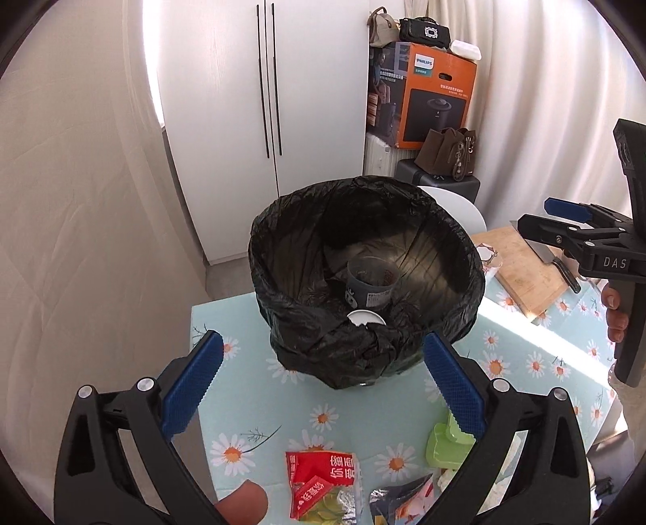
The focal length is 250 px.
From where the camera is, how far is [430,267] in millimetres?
328

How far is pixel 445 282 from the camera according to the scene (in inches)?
11.50

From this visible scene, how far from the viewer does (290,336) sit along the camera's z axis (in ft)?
0.524

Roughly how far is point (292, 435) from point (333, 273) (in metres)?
0.261

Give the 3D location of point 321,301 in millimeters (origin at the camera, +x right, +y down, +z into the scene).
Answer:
(-2, 61, 394)

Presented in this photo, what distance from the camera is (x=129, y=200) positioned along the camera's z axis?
0.531 metres

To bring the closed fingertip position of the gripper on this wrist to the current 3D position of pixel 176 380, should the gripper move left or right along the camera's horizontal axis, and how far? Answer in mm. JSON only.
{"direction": "left", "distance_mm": 49}

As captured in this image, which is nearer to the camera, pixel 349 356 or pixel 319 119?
pixel 349 356

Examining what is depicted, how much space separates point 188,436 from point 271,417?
1.600 feet

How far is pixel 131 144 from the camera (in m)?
0.529

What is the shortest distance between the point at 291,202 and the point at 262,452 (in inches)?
12.62

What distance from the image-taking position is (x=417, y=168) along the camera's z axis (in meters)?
1.046

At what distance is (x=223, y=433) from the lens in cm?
25.1

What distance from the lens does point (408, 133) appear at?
987 millimetres

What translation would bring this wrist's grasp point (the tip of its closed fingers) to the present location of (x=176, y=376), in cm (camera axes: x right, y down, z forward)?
(-5.0, 0.4, -6.2)

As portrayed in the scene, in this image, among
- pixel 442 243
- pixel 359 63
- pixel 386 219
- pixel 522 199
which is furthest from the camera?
pixel 359 63

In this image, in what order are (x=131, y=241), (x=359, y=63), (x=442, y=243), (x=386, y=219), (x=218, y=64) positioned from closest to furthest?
(x=442, y=243) → (x=386, y=219) → (x=131, y=241) → (x=218, y=64) → (x=359, y=63)

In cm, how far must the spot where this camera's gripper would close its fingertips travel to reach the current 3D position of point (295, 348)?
3.5

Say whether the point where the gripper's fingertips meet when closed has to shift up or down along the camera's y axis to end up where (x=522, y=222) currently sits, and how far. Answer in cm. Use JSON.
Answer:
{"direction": "up", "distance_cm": 6.5}

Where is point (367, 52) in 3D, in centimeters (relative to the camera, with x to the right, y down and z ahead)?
(22.0, -102.8, 87.6)

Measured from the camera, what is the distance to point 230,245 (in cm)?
142.8

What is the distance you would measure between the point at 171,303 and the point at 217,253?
74.8 cm

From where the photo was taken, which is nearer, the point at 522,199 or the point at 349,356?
the point at 349,356

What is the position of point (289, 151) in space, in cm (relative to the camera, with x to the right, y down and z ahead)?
(-16.4, -55.6, 115.3)

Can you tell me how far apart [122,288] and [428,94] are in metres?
1.307

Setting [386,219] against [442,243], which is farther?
[386,219]

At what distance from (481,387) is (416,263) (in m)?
0.303
